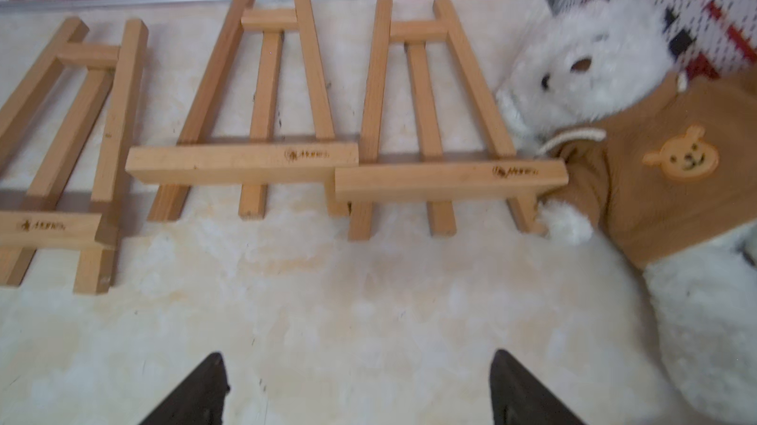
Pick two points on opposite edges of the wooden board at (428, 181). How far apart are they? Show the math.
True size ~ 19.1 cm
Opposite edges: (336, 185), (567, 177)
Apparent size = sqrt((567 - 336)**2 + (185 - 177)**2) = 231 px
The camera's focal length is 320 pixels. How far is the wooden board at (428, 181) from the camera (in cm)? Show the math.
Depth = focal length * true size / apparent size = 320 * 19.1 / 231 = 26.5 cm
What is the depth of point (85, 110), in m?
0.32
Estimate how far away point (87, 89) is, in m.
0.33
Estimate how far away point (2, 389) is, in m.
0.23
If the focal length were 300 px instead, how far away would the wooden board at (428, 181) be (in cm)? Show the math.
Depth = focal length * true size / apparent size = 300 * 19.1 / 231 = 24.8 cm
